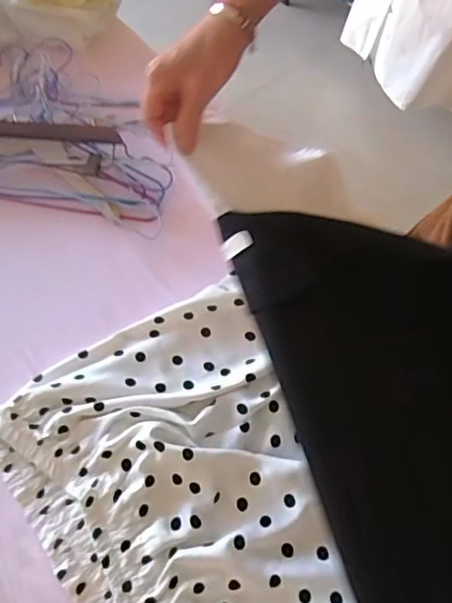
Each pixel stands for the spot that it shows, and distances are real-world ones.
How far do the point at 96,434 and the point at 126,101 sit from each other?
47.6 centimetres

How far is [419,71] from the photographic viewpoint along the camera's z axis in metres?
1.152

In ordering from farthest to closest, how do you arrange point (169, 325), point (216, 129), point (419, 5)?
point (419, 5)
point (169, 325)
point (216, 129)

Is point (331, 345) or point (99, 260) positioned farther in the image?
point (99, 260)

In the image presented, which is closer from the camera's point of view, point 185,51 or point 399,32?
point 185,51

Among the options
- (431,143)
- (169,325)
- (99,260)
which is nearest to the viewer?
(169,325)

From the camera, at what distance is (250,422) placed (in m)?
0.603

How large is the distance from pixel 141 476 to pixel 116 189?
34.5 centimetres

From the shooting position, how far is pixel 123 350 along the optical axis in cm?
63.2

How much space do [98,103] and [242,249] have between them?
46.7 centimetres

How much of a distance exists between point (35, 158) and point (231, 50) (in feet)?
1.242

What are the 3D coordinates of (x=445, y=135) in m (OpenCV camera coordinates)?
(0.538, -0.415, 1.309)

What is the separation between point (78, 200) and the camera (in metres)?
0.694

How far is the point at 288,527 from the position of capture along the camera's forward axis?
581mm

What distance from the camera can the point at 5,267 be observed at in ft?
2.400

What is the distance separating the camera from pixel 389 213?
1428 mm

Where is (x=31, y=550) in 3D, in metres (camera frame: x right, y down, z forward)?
(-0.194, 0.236, 0.569)

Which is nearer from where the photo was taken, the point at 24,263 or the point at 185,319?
the point at 185,319

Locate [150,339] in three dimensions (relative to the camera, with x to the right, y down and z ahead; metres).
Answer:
(-0.090, 0.039, 0.637)

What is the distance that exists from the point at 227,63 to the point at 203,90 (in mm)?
30

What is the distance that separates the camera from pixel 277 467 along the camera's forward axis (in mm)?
590

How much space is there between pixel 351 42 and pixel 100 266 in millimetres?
991

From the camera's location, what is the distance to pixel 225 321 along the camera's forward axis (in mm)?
648
